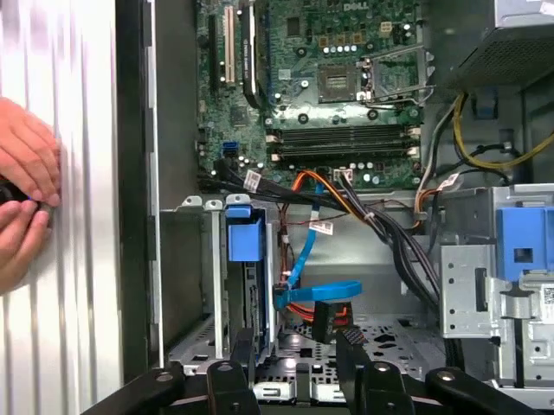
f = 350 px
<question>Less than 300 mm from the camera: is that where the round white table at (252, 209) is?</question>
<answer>no round white table visible</answer>
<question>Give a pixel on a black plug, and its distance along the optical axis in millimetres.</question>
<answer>(328, 316), 209 mm</answer>
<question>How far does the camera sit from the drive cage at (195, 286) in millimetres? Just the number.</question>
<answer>377</answer>
